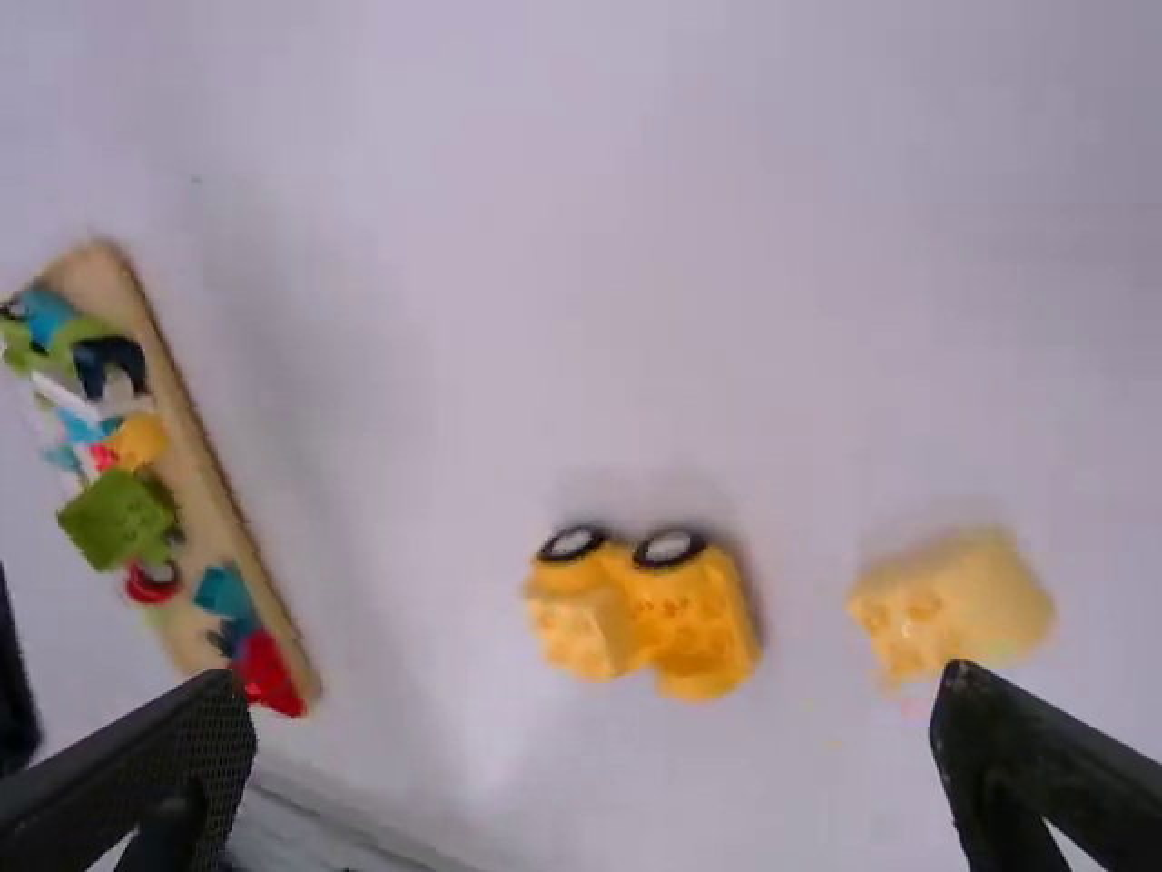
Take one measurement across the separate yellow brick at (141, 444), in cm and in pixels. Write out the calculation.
Real span ≈ 3.2 cm
Edge pixels: (126, 422), (152, 460)
Span in the image = √((152 - 126)² + (460 - 422)²) = 46 px
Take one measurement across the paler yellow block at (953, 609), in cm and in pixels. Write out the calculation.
Real span ≈ 4.9 cm
Edge pixels: (872, 641), (1034, 578)
Span in the image = √((1034 - 872)² + (641 - 578)²) = 174 px
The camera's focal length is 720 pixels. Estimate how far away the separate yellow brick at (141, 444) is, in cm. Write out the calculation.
Depth = focal length · real span / span in the image = 720 · 3.2 / 46 = 50.1 cm
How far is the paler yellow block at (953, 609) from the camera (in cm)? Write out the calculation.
Depth = focal length · real span / span in the image = 720 · 4.9 / 174 = 20.3 cm
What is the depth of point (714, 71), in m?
0.202
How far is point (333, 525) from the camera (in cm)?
43.3
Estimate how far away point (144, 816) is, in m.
0.074
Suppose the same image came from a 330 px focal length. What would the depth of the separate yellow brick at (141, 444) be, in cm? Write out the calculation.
Depth = focal length · real span / span in the image = 330 · 3.2 / 46 = 23.0 cm
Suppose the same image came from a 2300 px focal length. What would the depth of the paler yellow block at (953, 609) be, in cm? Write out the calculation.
Depth = focal length · real span / span in the image = 2300 · 4.9 / 174 = 64.8 cm
